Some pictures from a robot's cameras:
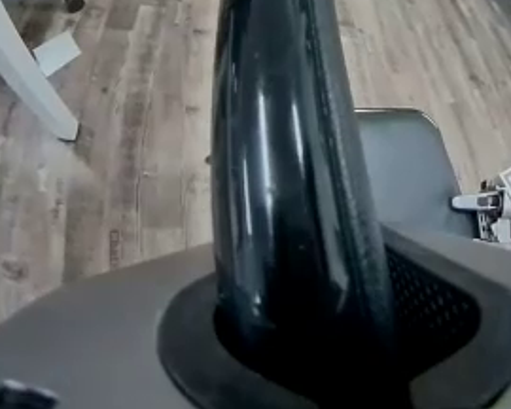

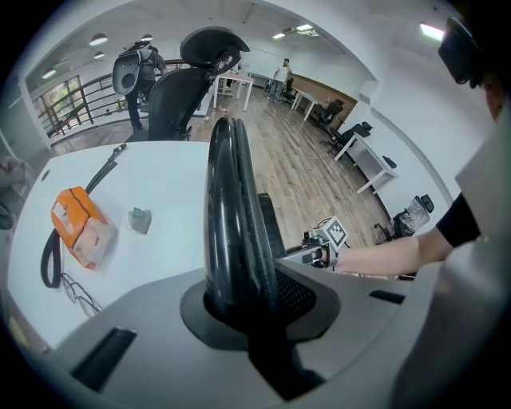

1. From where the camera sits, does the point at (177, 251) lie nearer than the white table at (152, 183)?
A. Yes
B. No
A
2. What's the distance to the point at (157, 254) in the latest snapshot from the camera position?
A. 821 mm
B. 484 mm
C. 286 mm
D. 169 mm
D
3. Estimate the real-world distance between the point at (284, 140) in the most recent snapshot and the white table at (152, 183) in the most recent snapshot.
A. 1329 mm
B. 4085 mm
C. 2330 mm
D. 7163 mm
C
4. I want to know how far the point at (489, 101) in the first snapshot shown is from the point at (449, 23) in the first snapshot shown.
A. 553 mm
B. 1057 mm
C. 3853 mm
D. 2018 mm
A
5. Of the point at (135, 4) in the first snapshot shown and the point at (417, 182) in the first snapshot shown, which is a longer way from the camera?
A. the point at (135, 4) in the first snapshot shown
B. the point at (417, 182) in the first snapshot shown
A
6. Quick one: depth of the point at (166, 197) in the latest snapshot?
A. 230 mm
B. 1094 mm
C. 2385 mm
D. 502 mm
A
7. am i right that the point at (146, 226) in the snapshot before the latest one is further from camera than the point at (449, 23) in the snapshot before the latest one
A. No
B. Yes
A
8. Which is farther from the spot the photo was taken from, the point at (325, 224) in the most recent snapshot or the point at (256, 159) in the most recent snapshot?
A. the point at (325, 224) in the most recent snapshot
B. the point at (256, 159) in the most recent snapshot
B
